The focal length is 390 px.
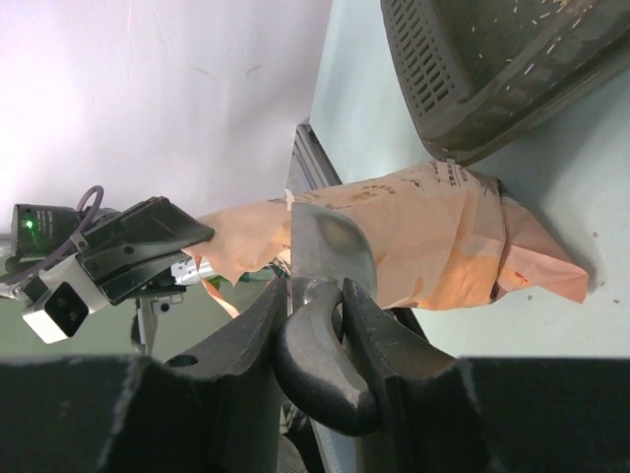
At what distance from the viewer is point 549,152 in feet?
1.01

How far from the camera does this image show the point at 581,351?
0.30 m

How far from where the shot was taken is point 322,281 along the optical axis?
15.3 centimetres

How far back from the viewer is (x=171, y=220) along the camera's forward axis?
0.38 metres

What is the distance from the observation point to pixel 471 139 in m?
0.29

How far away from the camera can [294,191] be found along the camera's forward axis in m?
0.95

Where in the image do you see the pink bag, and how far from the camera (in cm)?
[443, 246], 27.8 cm

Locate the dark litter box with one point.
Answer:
(492, 80)

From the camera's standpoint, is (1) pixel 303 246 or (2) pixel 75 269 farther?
(2) pixel 75 269

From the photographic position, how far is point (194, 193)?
3.070ft

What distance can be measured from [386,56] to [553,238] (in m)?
0.34

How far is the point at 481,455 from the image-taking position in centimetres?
3.2

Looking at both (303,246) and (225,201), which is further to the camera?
(225,201)

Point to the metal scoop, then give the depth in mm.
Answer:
(331,246), 172 mm

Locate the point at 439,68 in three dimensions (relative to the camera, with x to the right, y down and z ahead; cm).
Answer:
(10.0, -14.2, 31.8)

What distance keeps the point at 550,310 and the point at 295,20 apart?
0.65 m

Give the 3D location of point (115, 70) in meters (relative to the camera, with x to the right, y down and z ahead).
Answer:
(-0.360, -0.298, 0.674)

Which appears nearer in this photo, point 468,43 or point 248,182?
point 468,43

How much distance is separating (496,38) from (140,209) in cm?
37.2

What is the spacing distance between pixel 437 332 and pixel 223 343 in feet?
1.42
